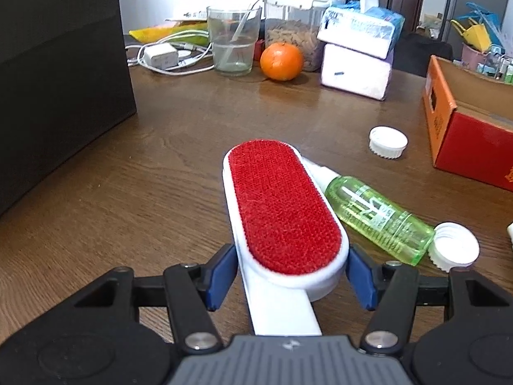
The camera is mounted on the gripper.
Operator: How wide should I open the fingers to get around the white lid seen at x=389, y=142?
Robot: I'd say 4.0 centimetres.
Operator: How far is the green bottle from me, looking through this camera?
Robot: Roughly 19.8 centimetres from the viewpoint.
